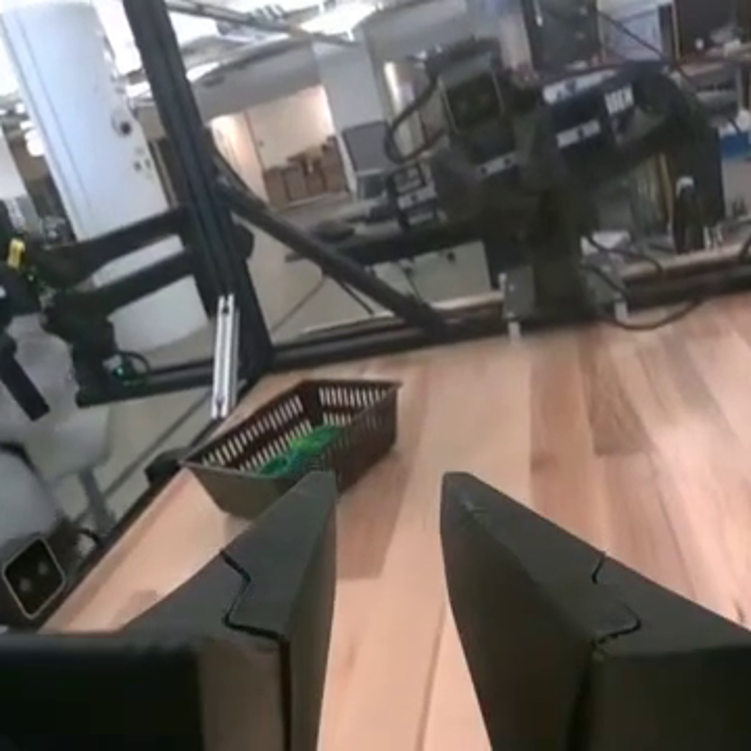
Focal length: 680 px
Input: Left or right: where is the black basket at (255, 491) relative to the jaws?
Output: left
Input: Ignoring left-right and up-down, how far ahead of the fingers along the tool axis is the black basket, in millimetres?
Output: 317
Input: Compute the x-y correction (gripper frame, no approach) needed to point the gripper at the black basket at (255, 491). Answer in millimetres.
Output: 62 left, 182 down
